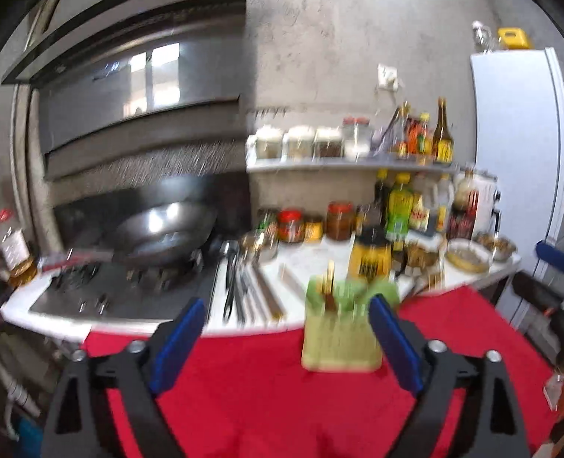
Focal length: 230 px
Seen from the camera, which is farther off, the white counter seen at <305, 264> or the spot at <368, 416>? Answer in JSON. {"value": "white counter seen at <305, 264>"}
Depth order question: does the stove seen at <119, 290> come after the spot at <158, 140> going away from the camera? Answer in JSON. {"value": false}
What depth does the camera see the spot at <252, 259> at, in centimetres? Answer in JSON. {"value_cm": 66.6}
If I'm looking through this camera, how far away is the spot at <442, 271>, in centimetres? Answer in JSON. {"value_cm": 55.6}
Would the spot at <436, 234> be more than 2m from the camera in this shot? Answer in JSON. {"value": false}
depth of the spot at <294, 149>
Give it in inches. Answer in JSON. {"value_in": 25.1}
